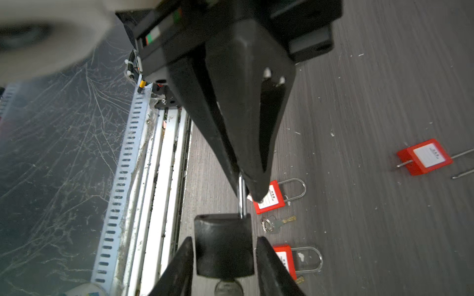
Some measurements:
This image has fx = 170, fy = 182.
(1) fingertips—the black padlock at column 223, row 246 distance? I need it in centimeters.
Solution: 0.9 centimeters.
